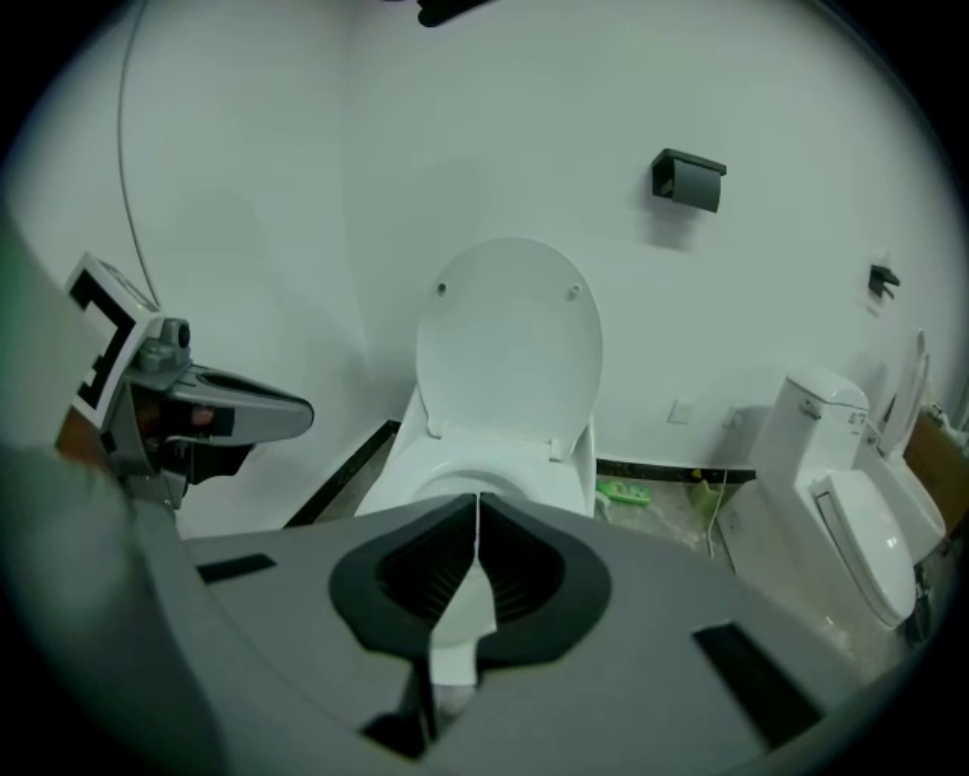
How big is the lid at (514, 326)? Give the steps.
Real size: about 38.7 cm
Edges: (493, 434), (531, 241)
Apparent size = sqrt((531 - 493)^2 + (434 - 241)^2) = 197 px
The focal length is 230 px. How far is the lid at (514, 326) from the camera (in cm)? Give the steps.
Distance = focal length * real size / apparent size = 230 * 38.7 / 197 = 45.2 cm
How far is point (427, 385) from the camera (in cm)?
49.6
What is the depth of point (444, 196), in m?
0.595
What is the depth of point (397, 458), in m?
0.440
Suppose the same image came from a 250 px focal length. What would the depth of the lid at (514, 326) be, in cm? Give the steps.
Distance = focal length * real size / apparent size = 250 * 38.7 / 197 = 49.1 cm
